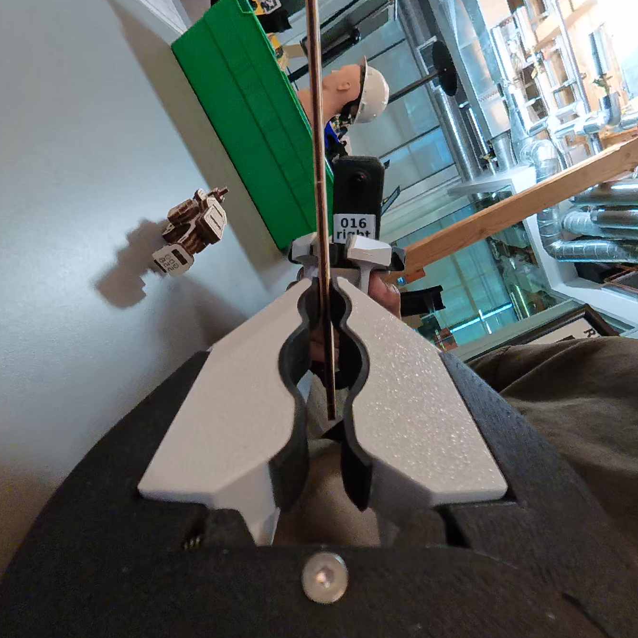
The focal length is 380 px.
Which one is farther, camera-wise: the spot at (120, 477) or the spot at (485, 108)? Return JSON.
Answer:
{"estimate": "spot at (485, 108)"}
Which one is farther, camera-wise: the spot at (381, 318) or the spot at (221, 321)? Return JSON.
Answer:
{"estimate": "spot at (221, 321)"}
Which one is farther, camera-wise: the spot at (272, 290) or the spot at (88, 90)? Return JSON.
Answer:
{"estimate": "spot at (272, 290)"}
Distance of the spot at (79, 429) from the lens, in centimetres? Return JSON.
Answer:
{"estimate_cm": 13.3}
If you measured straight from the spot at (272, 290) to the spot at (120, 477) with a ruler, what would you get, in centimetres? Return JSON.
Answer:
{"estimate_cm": 34.1}
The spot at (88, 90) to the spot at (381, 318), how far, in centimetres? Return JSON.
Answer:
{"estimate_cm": 24.4}
